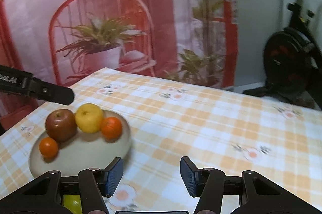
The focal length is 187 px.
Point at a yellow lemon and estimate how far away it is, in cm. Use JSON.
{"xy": [89, 117], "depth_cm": 31.5}
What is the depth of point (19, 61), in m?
0.55
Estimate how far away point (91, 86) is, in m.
0.55
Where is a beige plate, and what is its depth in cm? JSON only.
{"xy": [85, 157], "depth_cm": 30.2}
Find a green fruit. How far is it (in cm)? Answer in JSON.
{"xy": [72, 204], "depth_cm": 18.6}
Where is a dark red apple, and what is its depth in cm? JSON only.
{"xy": [61, 124], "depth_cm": 31.2}
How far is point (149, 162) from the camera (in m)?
0.28
